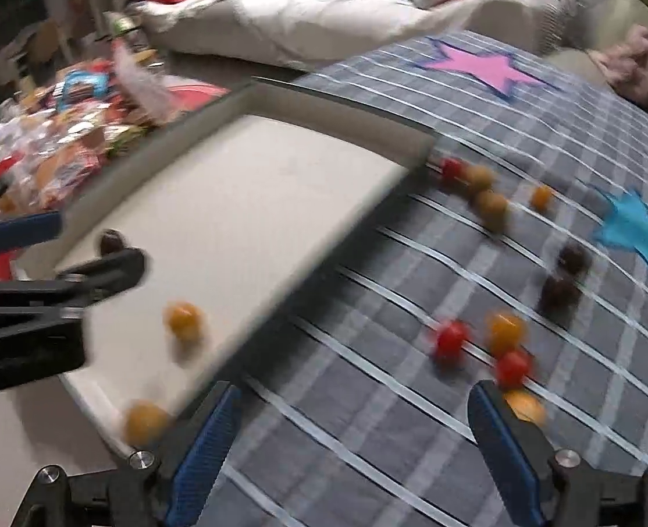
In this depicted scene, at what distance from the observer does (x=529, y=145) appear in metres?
0.300

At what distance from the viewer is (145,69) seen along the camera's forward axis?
66.8cm

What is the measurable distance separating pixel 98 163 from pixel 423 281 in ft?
1.960

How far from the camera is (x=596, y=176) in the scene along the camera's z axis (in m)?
0.270

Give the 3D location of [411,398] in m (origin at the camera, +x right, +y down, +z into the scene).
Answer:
(0.044, 0.068, 0.168)

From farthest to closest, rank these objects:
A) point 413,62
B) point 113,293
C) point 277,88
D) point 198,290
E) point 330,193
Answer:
1. point 413,62
2. point 277,88
3. point 330,193
4. point 198,290
5. point 113,293

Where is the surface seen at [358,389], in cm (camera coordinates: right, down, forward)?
(1.7, 6.4, 17.4)

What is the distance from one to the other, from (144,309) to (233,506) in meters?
0.133

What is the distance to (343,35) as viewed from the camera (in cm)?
108.8

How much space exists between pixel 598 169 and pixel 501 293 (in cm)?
22.0

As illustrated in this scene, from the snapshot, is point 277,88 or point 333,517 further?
point 277,88

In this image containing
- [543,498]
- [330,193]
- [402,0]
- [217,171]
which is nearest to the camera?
[543,498]

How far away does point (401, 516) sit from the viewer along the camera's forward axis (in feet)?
0.433

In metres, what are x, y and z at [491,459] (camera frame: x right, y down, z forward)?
(0.047, 0.055, 0.082)

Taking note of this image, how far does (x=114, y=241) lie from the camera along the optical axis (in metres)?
0.219

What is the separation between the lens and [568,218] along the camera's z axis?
0.238 metres

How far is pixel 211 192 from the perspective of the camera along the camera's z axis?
0.273 meters

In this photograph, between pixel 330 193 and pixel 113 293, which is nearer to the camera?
pixel 113 293

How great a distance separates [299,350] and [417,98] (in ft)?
1.015

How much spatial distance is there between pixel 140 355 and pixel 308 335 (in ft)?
0.341

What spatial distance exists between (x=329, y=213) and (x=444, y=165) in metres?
0.098

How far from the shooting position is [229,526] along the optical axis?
133mm

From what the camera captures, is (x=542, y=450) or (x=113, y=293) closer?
(x=542, y=450)
